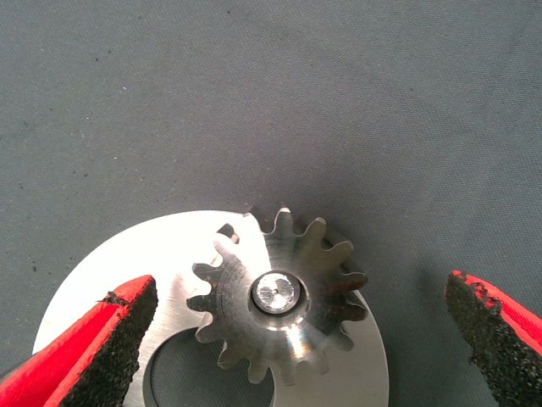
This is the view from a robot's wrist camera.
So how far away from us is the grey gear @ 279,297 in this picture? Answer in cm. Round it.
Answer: 9 cm.
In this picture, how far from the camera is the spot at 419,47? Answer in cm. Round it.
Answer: 12 cm.
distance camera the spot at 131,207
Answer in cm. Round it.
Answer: 13 cm.
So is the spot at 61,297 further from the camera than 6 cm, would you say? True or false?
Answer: True.
